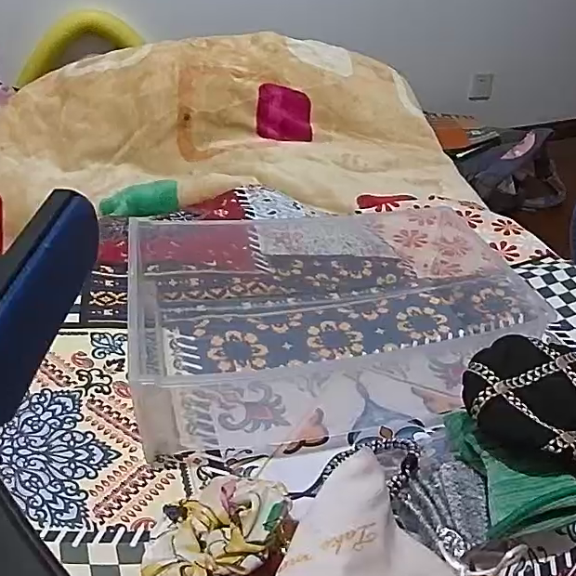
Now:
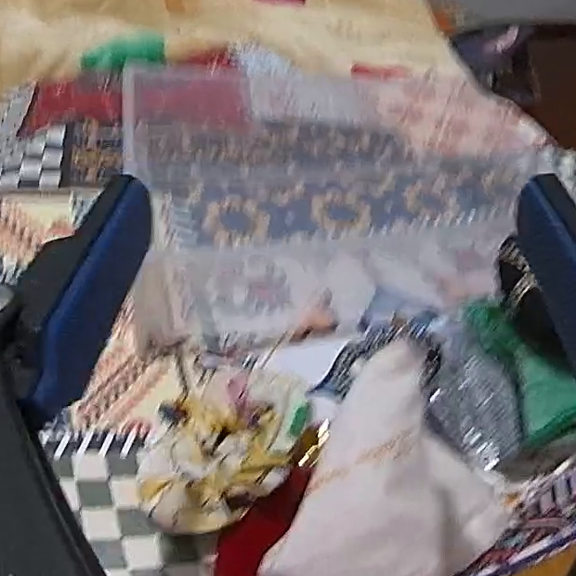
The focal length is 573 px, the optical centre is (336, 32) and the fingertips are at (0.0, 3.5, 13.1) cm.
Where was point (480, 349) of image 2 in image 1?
[455, 454]
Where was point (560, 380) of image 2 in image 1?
[524, 478]
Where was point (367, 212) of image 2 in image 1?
[361, 336]
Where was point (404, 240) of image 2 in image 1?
[395, 359]
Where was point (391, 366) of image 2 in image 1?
[358, 470]
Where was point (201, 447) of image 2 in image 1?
[197, 539]
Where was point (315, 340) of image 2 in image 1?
[306, 452]
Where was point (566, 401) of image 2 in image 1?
[528, 497]
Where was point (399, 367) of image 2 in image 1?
[364, 470]
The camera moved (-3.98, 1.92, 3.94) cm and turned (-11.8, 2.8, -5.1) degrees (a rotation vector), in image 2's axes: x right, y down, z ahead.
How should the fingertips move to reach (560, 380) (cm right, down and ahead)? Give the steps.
Same point in image 1: (524, 478)
Lens distortion: too large to triangulate
Depth ≈ 21.2 cm
Right of the camera ≈ 10.3 cm
Down from the camera ≈ 16.0 cm
From the fingertips = (right, down, depth) - fingertips = (10.3, 16.0, 21.2) - (0.0, 3.5, 13.1) = (10.3, 12.5, 8.1) cm
Between the fingers? no
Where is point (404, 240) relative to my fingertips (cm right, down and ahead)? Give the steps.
Same point in image 1: (395, 359)
Lens distortion: large, but it has little effect on this depth
Corrected for the turn = (395, 359) rotated by (11.8, -2.8, 5.1) degrees = (341, 219)
Parallax in x = 341 - 404 = -63 px
Pixels from centre = 341 - 336 = 5 px
Depth = (focal length · move right - pixels from centre · move ahead) / parallax = (573 · (-3.98) - 5 · 3.94) / (-63) = (-2280.54 - 19.7) / (-63) = -2300.24 / (-63) = 36.5 cm
Right of the camera ≈ 4.6 cm
Down from the camera ≈ 14.0 cm
From the fingertips = (right, down, depth) - fingertips = (4.6, 14.0, 36.5) - (0.0, 3.5, 13.1) = (4.6, 10.5, 23.4) cm
Between the fingers? no
